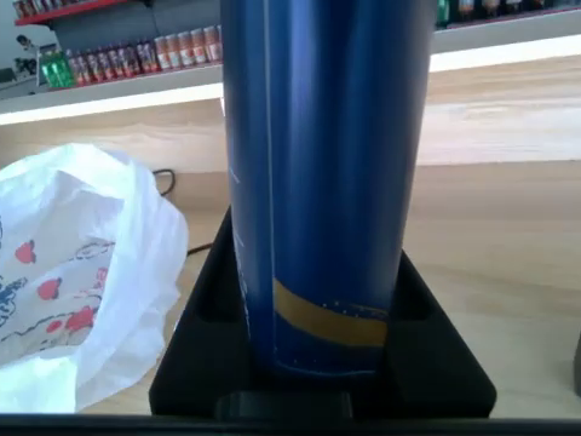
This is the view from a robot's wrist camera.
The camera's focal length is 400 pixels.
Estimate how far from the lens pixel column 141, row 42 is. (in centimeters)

Around 232 cm.

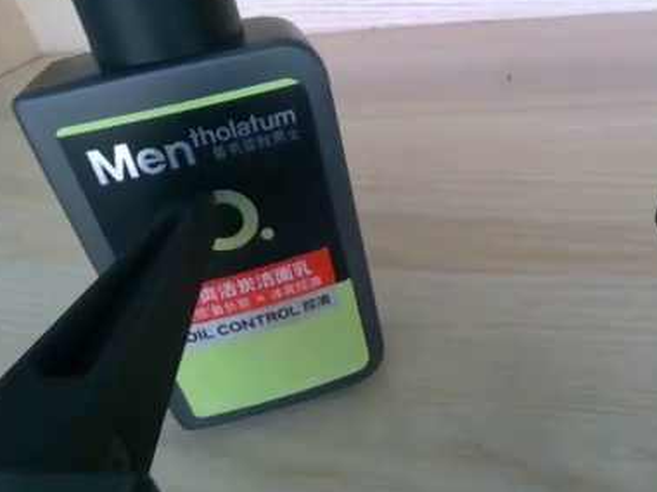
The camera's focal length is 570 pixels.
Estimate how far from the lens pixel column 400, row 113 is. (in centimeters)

Around 33 cm.

